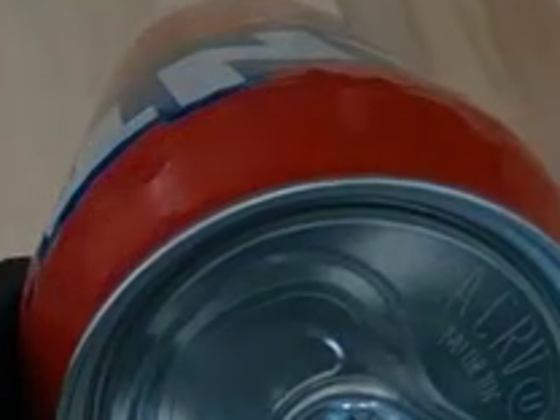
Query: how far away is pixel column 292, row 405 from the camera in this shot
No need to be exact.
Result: Approximately 0.08 m.
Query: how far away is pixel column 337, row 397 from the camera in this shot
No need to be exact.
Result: Approximately 0.08 m.
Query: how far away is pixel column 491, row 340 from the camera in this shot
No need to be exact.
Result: Approximately 0.08 m.
